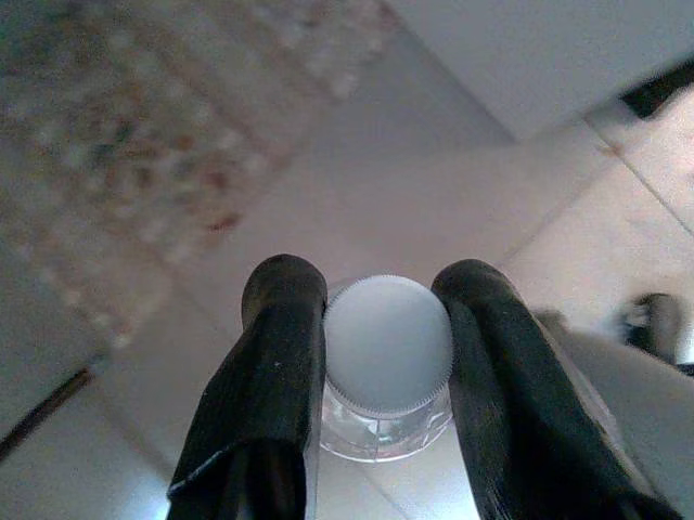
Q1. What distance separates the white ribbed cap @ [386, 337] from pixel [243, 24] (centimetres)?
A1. 66.7

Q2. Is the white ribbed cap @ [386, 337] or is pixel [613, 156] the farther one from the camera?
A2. pixel [613, 156]

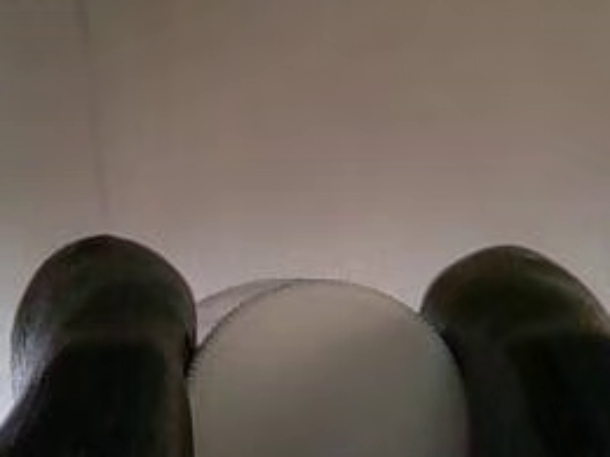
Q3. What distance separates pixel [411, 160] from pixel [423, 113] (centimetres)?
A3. 3.3

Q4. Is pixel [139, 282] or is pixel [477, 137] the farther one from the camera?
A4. pixel [477, 137]

